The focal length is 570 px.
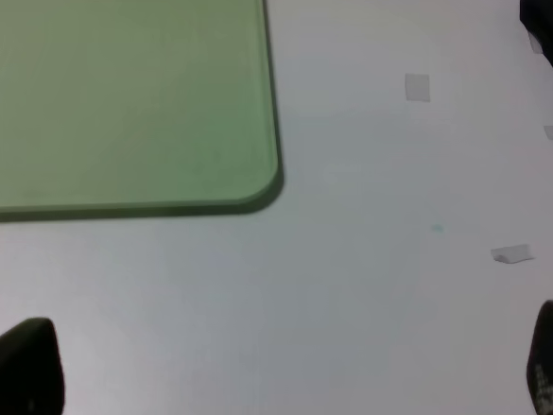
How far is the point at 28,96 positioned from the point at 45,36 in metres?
0.066

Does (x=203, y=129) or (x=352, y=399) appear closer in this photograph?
(x=352, y=399)

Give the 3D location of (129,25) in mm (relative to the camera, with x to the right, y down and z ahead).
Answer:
(-127, -157, 497)

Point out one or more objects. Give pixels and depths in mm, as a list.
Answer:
- shirt (547, 25): 495 mm
- tray (109, 87): 461 mm

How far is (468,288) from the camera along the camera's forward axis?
395mm

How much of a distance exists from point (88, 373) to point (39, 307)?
0.056m

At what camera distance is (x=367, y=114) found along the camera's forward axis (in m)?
0.469

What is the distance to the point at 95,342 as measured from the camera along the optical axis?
0.360 meters

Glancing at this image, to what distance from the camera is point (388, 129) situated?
1.515 ft

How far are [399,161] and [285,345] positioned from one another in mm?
172

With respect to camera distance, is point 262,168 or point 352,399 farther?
point 262,168

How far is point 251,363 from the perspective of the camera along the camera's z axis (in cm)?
35.9

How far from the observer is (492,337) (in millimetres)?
378

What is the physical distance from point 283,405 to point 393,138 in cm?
22.4

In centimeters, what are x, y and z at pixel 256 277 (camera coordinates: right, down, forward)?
(-1.3, 4.7, 38.9)

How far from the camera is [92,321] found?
36.6cm

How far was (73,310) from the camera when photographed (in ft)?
1.211
